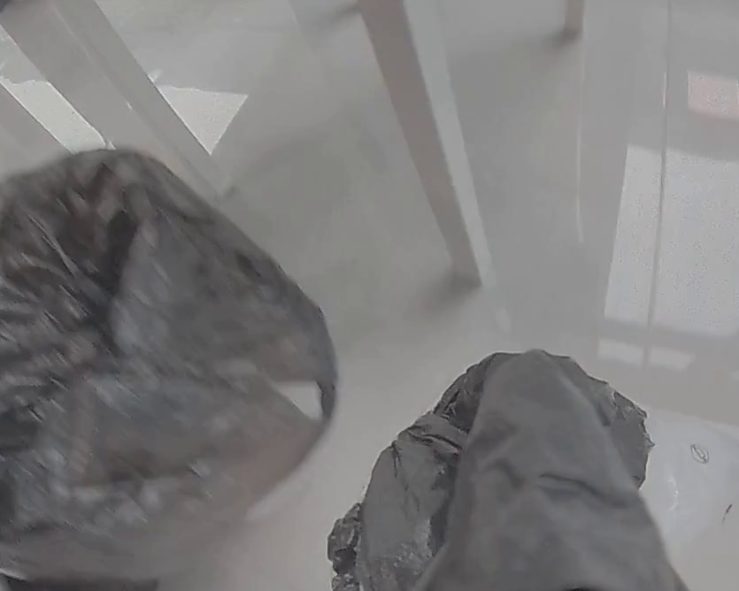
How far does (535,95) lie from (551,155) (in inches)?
3.57

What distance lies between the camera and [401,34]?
18.2cm

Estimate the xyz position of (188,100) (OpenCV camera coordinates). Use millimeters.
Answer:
(-282, -270, 656)

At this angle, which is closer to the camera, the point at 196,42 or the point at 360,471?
the point at 360,471

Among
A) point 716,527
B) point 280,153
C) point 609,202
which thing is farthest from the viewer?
point 280,153

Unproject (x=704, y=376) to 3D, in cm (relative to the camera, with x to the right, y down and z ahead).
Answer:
(25.6, 7.6, 29.8)

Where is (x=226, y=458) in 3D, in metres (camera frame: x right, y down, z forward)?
(-0.071, 0.078, 0.228)

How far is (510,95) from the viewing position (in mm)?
470

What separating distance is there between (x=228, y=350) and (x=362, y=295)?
207mm

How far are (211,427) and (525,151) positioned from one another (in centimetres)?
37.6

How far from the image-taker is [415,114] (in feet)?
0.753

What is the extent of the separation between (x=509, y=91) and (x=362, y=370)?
34.1cm

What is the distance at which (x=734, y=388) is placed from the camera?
28.4cm

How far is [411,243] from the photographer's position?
431 millimetres

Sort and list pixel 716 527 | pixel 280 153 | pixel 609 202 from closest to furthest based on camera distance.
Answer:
1. pixel 716 527
2. pixel 609 202
3. pixel 280 153

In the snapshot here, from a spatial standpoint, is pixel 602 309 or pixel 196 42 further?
pixel 196 42

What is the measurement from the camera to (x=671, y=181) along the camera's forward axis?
368 mm

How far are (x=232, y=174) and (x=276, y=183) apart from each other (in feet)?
0.236

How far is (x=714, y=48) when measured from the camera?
398 mm

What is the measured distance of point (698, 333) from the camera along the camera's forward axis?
311mm

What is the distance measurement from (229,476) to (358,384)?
0.620ft

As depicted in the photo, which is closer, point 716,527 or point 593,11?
point 716,527

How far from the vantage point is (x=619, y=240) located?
14.59 inches
